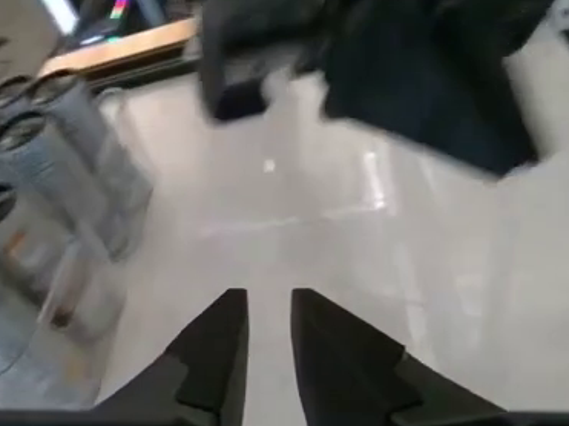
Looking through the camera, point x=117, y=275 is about 46.4cm away.
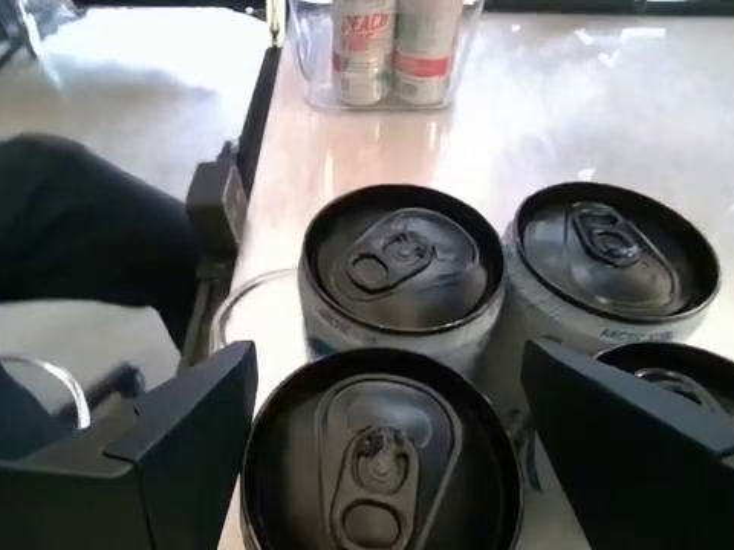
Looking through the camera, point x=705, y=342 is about 30.1cm away.
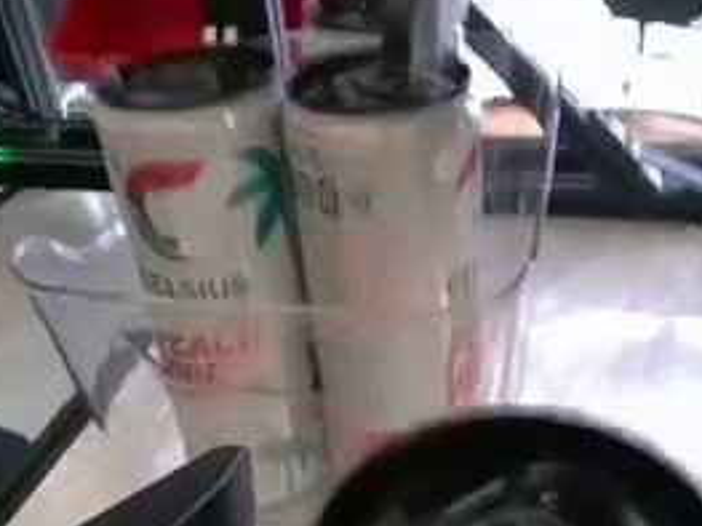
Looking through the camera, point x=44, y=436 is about 38.2cm away.
